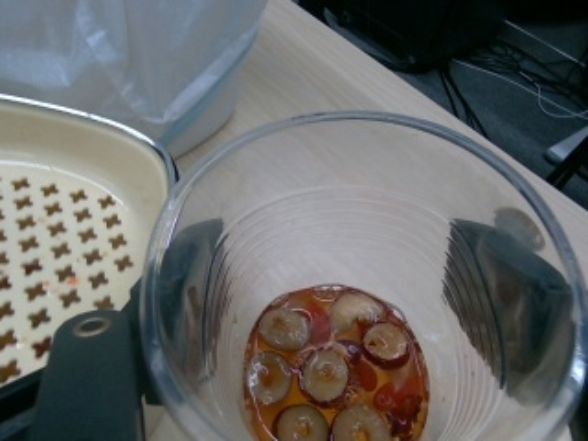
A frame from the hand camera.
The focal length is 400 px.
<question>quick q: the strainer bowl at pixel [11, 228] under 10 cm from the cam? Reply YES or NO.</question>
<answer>NO</answer>
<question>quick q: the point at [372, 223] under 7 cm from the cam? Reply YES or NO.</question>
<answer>NO</answer>
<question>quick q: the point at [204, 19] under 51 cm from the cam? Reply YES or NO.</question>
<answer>YES</answer>
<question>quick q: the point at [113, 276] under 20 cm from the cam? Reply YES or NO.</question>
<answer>YES</answer>
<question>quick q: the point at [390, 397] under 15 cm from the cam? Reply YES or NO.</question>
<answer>YES</answer>
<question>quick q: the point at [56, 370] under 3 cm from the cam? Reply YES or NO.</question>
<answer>NO</answer>
